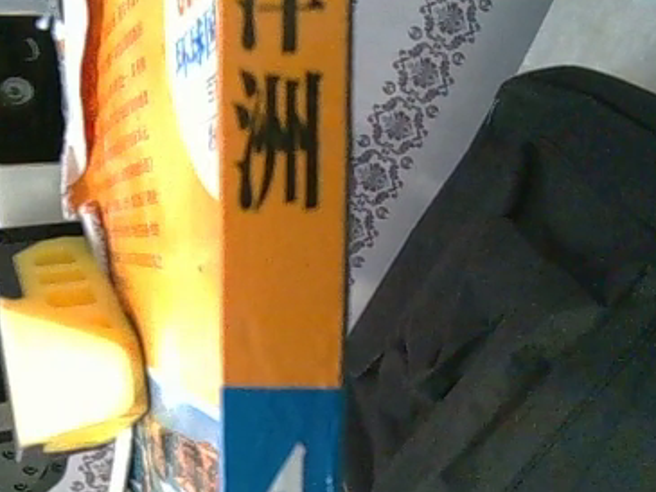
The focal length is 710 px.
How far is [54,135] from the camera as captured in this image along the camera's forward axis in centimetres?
20.8

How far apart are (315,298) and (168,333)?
0.266 ft

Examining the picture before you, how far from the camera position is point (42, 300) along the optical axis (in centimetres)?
15.6

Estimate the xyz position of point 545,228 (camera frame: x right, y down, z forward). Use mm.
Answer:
(126, -9, 424)

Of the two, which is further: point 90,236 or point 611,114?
point 611,114

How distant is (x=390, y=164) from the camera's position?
2.566 feet

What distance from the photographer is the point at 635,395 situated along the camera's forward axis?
0.335 m

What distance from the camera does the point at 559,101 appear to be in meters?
0.451

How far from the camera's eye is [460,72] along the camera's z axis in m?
0.782

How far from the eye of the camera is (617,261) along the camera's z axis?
0.364m

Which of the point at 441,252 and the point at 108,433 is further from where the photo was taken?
the point at 441,252

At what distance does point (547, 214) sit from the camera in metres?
0.432

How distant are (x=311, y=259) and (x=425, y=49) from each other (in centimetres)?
75.3

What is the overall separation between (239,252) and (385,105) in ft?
2.419

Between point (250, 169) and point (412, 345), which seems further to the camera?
point (412, 345)

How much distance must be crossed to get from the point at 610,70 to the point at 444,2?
0.696ft

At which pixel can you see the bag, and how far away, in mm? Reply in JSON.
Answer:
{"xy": [606, 424], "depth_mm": 342}

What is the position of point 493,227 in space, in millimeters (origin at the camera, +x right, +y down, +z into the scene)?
(103, -11, 453)
